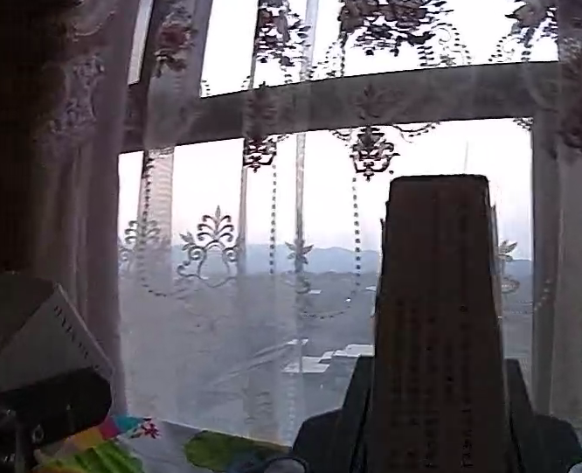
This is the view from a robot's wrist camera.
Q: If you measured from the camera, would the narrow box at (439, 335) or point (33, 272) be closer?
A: The narrow box at (439, 335)
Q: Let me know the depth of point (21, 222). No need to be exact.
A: Approximately 67 cm
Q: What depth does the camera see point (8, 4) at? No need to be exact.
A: Approximately 73 cm
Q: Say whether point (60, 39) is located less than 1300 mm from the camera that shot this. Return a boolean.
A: True
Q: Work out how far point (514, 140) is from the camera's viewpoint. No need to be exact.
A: Approximately 65 cm
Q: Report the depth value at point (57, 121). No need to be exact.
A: Approximately 68 cm
